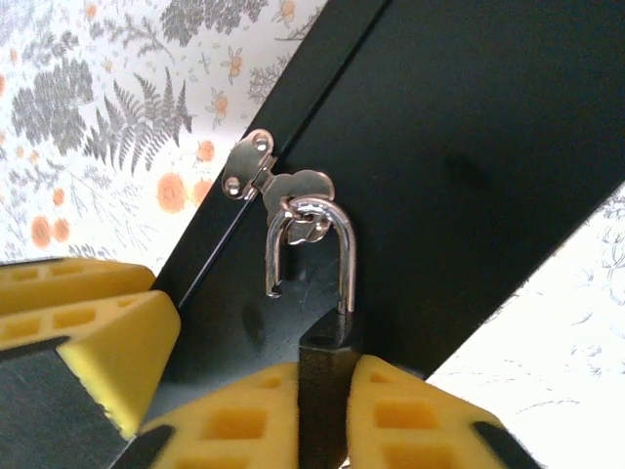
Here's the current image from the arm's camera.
Input: Is it true that the shackle at (276, 264) is closer to the camera than the padlock at (325, 357)?
Output: no
Input: If depth is the z coordinate along the optical axis, pointing away from the lens, is the depth of the padlock at (325, 357) higher than that of the hasp at (256, 166)?
Output: no
